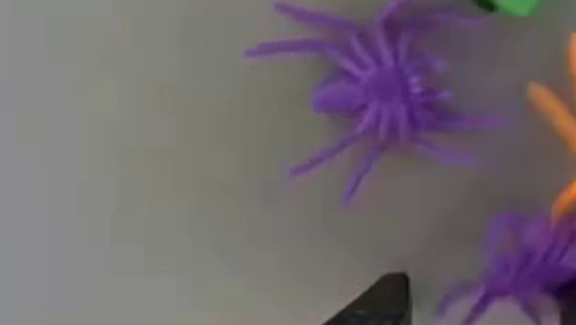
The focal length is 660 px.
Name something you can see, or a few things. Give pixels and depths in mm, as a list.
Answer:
- purple spider [528,264]: 96 mm

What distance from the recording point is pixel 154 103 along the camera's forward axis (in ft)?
0.336

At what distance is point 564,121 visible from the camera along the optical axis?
8.8 centimetres

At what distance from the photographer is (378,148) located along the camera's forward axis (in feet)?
0.314

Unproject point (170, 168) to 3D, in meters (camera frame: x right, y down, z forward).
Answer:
(-0.017, 0.001, 0.106)

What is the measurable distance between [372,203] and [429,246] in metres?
0.011

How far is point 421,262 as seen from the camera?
0.102 metres

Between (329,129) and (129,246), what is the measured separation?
0.040m

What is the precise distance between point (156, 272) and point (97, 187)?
0.055ft

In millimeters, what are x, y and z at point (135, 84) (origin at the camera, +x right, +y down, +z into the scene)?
(-21, -11, 102)

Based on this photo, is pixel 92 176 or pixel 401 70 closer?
pixel 401 70

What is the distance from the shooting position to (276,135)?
0.099 metres

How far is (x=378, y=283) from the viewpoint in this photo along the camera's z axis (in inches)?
3.95

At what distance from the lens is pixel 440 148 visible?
94 mm

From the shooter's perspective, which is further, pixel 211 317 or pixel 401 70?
pixel 211 317

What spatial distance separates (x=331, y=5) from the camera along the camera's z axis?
90 mm
